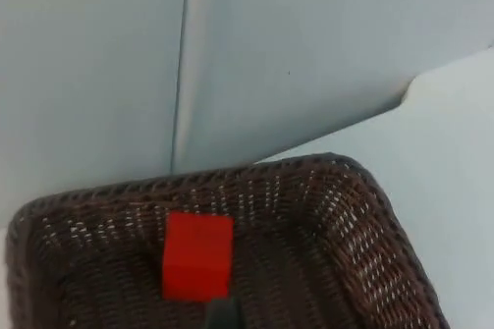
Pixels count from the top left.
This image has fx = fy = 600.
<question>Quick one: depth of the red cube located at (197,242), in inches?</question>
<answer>17.5 inches</answer>
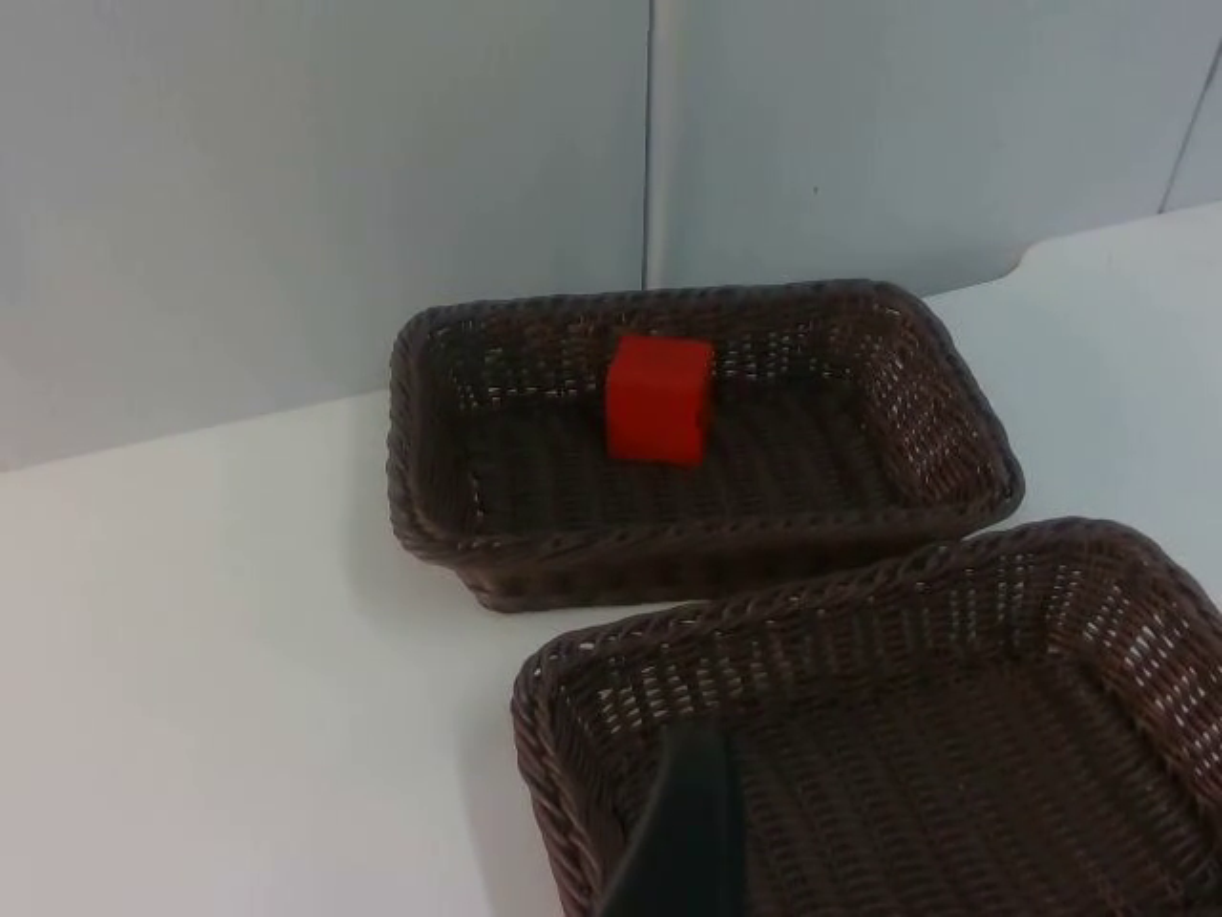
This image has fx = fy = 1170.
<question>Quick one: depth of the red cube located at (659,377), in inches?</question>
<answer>23.4 inches</answer>
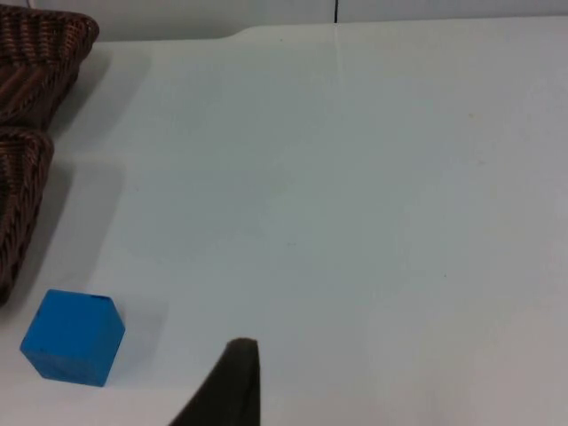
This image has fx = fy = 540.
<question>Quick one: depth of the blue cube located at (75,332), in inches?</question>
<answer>15.1 inches</answer>
